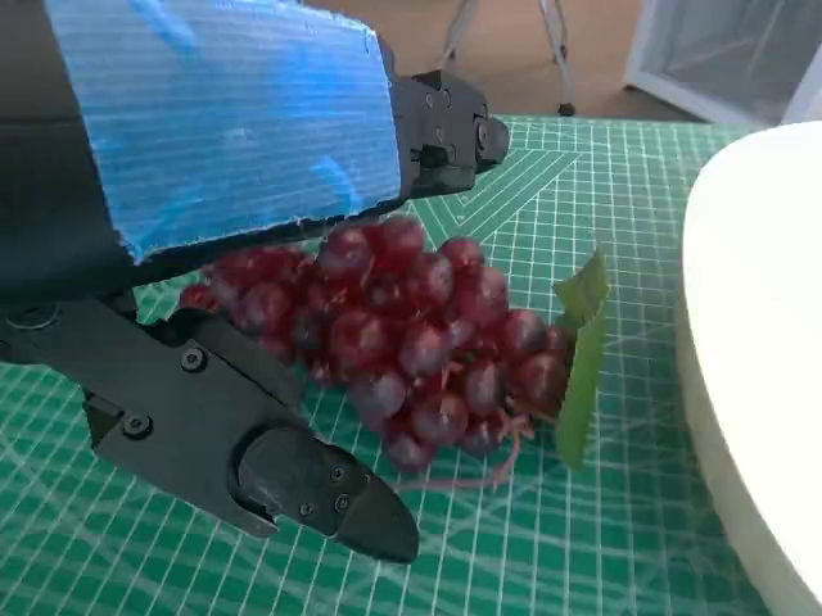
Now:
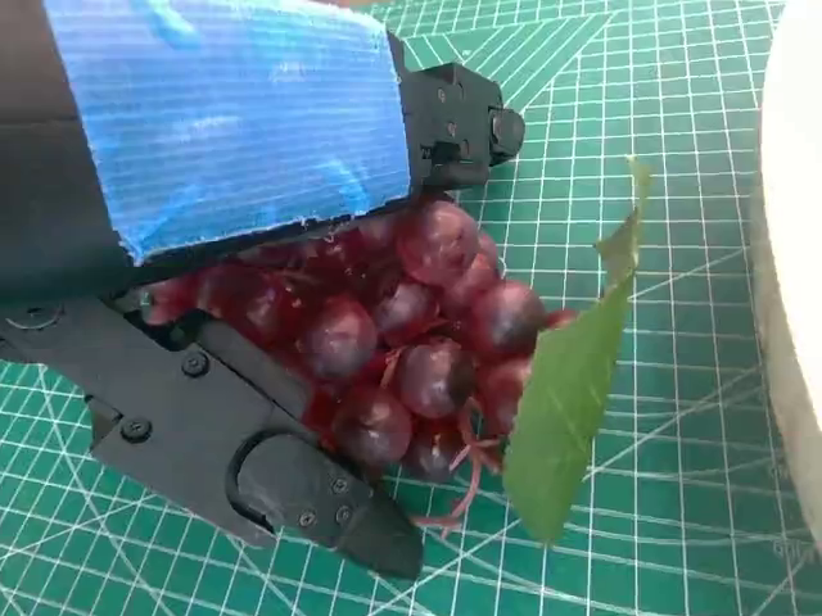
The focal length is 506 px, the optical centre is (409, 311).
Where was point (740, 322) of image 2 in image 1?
[667, 371]
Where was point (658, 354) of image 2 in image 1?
[611, 387]
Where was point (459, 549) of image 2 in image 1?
[480, 507]
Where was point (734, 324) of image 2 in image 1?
[662, 372]
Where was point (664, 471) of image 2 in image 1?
[617, 461]
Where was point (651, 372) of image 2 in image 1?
[608, 399]
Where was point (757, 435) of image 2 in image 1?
[674, 441]
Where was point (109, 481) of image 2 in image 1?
hidden
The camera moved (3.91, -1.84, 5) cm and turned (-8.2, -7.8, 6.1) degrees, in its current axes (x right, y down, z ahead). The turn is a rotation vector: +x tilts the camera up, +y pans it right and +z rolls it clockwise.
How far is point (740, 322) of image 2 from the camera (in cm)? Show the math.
Match in image 1: (667, 371)
Lens distortion: small
With the camera's turn undone = (667, 371) rotated by (8.2, 7.8, -6.1) degrees = (761, 266)
Disparity in y = 266 - 322 = -56 px
Pixels from centre = 266 - 311 = -45 px
Depth = (focal length * move down - pixels from centre * move ahead) / disparity = (506 * (-1.84) - (-45) * 5) / (-56) = (-931.04 - (-225)) / (-56) = -706.04 / (-56) = 12.6 cm
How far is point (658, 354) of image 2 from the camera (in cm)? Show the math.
Match in image 1: (611, 387)
Lens distortion: small
With the camera's turn undone = (611, 387) rotated by (8.2, 7.8, -6.1) degrees = (697, 290)
Disparity in y = 290 - 354 = -64 px
Pixels from centre = 290 - 311 = -21 px
Depth = (focal length * move down - pixels from centre * move ahead) / disparity = (506 * (-1.84) - (-21) * 5) / (-64) = (-931.04 - (-105)) / (-64) = -826.04 / (-64) = 12.9 cm
